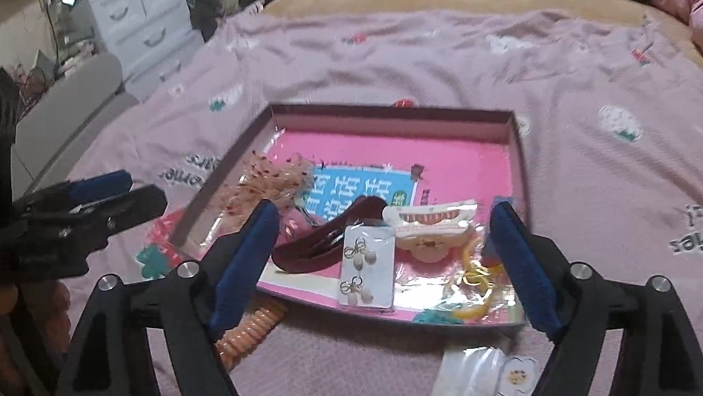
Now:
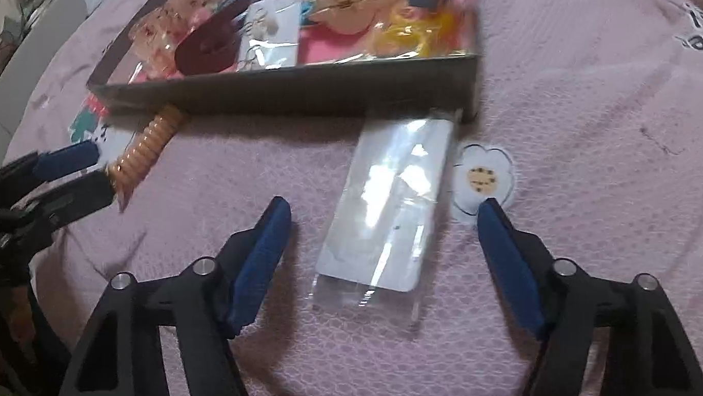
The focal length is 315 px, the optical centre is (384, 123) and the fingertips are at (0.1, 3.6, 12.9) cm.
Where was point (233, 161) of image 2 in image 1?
[344, 360]
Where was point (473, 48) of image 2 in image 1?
[523, 305]
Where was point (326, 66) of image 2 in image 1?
[423, 323]
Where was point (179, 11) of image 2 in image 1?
[265, 194]
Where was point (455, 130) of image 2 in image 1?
[504, 355]
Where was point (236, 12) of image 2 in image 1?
[332, 228]
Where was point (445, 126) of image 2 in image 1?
[499, 356]
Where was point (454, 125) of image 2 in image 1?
[504, 352]
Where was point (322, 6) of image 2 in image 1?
[410, 242]
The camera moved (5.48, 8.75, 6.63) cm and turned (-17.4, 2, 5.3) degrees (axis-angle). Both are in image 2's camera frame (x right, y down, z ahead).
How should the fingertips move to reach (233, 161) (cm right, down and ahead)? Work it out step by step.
Same point in image 1: (344, 360)
Lens distortion: too large to triangulate
Depth: about 14.6 cm
Right of the camera: about -7.6 cm
Down from the camera: about 1.9 cm
Offset = (right, down, depth) - fingertips = (-7.6, 1.9, 14.6) - (0.1, 3.6, 12.9) = (-7.7, -1.7, 1.7) cm
Between the fingers? no
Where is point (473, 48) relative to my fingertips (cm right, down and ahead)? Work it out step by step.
Same point in image 1: (523, 305)
Lens distortion: too large to triangulate
Depth: about 12.3 cm
Right of the camera: about 3.7 cm
Down from the camera: about -3.1 cm
Offset = (right, down, depth) - fingertips = (3.7, -3.1, 12.3) - (0.1, 3.6, 12.9) = (3.6, -6.7, -0.6) cm
Between the fingers? no
